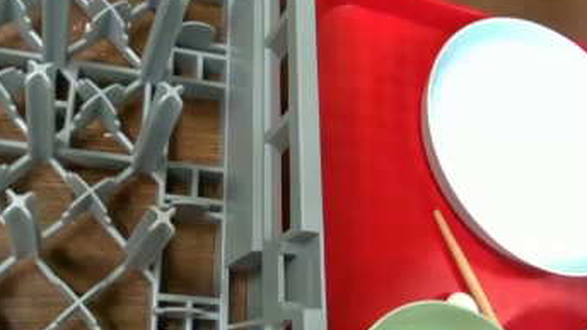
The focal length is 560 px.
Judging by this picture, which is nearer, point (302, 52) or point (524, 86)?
point (302, 52)

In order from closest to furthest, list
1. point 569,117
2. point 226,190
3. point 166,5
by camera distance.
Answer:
point 166,5 → point 226,190 → point 569,117

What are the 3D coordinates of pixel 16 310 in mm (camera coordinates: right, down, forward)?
(-133, 70, 247)

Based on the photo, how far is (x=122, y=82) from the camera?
0.301 m

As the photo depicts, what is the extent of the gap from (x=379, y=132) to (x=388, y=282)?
97mm

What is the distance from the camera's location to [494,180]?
0.390 meters

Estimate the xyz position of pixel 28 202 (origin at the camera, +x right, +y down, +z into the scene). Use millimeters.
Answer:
(-93, 13, 183)

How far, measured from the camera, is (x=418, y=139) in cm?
38.1

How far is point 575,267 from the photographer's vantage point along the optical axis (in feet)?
1.234

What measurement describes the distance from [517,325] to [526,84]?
0.175m

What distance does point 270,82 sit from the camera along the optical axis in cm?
27.5

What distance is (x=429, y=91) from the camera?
0.373 meters

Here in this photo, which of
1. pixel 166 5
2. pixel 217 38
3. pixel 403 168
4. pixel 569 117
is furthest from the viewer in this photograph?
pixel 569 117

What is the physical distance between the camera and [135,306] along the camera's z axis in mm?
270

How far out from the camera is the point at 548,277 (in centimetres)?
38.3

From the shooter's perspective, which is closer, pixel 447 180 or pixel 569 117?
pixel 447 180

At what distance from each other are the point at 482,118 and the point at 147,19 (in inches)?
9.26

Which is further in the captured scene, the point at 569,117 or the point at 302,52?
the point at 569,117

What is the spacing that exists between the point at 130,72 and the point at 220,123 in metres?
0.061

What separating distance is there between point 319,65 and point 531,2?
21.5cm

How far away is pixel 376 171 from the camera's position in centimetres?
35.9

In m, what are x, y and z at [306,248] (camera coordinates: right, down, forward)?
(0.004, 0.033, 0.222)

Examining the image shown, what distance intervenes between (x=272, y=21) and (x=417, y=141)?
5.60 inches
